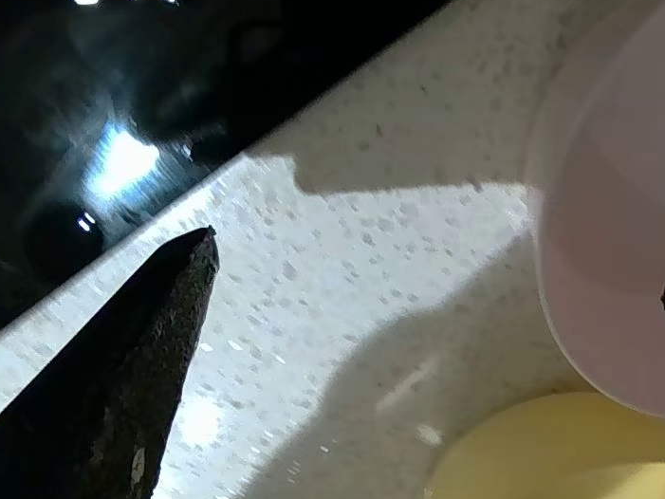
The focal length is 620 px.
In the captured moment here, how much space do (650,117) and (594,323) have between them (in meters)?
0.06

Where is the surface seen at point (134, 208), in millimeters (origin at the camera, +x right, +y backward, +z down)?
(-51, -168, -11)

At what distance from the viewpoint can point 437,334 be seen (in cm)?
19.4

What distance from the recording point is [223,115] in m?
0.16

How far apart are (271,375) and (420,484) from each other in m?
0.07

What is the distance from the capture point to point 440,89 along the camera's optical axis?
0.16m

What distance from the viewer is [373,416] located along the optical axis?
0.21 metres

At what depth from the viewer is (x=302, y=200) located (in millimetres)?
172

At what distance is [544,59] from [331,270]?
8.1cm

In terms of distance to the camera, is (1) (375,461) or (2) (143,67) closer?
(2) (143,67)

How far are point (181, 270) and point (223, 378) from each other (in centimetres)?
9.9

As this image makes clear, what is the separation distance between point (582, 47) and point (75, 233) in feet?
0.46

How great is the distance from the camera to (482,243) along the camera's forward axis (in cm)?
18.0

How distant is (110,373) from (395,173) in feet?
0.34

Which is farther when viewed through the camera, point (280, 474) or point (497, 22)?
point (280, 474)

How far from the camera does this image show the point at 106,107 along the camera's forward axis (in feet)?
0.51

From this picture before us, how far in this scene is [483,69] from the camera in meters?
0.16

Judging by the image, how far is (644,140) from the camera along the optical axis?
16.7 cm

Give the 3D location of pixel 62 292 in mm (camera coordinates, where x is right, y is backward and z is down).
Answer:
(-76, -181, 13)

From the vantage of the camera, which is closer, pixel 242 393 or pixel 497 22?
pixel 497 22

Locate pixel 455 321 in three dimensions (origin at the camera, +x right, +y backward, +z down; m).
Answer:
(0.039, -0.192, 0.023)
